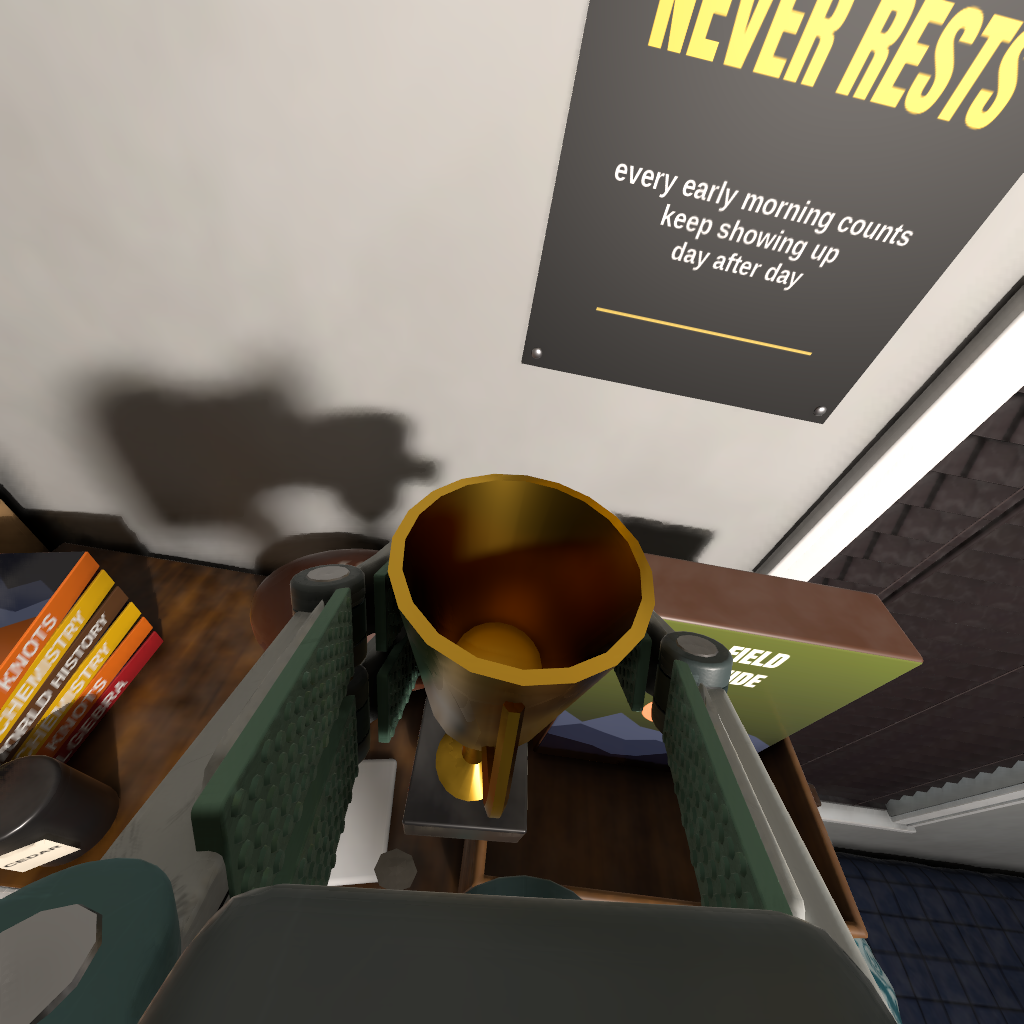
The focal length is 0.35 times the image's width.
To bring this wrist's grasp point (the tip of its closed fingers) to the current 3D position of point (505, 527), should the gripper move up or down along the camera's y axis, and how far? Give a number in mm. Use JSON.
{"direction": "up", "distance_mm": 34}

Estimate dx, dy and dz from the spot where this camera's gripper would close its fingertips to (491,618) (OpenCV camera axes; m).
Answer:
(-0.010, 0.010, 0.017)

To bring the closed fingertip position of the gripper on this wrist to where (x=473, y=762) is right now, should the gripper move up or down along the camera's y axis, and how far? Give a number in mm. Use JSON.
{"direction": "down", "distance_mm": 114}

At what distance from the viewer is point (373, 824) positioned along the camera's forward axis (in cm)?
39.3

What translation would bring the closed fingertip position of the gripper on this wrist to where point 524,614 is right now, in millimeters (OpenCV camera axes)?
(5, 7, 13)

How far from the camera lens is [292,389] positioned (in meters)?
0.396

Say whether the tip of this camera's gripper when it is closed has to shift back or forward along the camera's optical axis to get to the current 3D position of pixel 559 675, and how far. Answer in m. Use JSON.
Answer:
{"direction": "back", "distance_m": 0.072}

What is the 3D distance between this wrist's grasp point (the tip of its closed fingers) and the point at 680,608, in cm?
15.7

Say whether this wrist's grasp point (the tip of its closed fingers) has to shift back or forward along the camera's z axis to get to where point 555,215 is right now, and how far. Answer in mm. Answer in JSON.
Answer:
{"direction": "forward", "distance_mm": 114}

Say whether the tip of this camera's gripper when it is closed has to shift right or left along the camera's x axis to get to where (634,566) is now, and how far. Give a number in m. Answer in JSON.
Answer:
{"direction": "right", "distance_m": 0.040}

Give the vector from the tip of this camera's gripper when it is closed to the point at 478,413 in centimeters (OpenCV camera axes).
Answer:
(-3.4, -13.9, 22.7)

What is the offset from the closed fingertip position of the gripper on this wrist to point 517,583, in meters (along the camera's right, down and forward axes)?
(0.002, -0.009, 0.007)

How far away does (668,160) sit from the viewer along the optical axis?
26.1cm

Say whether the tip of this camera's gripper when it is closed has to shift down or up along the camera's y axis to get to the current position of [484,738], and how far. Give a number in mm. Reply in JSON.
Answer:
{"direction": "down", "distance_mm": 43}

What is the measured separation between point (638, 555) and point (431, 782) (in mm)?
216

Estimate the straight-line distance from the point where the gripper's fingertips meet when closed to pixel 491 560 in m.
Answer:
0.022

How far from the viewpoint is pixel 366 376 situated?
381 millimetres

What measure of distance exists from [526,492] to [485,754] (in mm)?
100

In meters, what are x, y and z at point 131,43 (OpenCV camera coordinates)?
(-0.235, -0.289, 0.246)

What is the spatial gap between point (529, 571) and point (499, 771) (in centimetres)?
8.0
